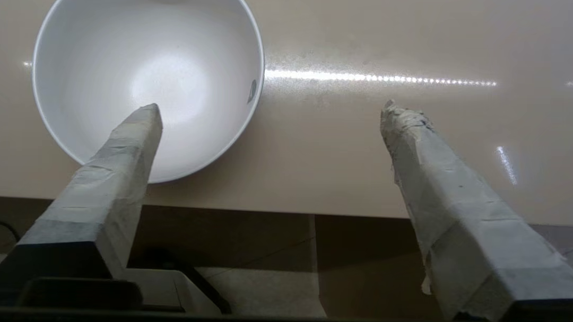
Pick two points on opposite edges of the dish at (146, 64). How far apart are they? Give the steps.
True size ~ 11.2 cm
Edge pixels: (38, 34), (260, 96)
Apparent size = sqrt((260 - 38)**2 + (96 - 34)**2) = 230 px
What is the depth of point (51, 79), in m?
0.17
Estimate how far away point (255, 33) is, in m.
0.17
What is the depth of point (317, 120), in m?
0.23
